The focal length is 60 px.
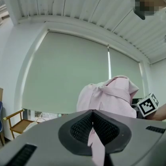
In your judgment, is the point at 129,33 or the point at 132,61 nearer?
the point at 129,33

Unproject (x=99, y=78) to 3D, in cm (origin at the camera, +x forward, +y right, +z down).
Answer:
(130.8, 36.0, -10.2)

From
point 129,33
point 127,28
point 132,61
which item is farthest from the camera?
point 132,61

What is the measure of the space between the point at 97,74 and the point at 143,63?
243.2cm

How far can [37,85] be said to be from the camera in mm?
995

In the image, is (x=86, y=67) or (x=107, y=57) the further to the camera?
(x=107, y=57)

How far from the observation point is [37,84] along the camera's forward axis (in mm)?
999

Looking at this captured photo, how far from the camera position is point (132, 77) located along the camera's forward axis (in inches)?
63.66

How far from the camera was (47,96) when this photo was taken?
1.01 m

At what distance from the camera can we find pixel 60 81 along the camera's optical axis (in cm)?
110.9

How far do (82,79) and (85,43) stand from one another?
1011mm

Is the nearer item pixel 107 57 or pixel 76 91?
pixel 76 91

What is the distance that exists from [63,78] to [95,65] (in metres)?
0.76

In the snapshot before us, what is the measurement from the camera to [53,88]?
3.465 ft

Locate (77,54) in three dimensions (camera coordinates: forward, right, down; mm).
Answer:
(1289, -134, -653)

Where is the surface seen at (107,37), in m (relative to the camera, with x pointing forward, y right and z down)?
(1.370, 0.681, -1.326)

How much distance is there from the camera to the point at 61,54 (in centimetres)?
120.0

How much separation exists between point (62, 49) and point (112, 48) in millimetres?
1480

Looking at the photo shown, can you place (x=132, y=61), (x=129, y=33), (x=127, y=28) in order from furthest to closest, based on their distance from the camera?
1. (x=132, y=61)
2. (x=129, y=33)
3. (x=127, y=28)

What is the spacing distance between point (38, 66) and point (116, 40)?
216.3 cm

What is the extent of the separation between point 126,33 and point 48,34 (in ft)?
7.43

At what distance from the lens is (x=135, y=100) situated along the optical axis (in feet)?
3.23

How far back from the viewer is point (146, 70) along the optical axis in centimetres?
173.2
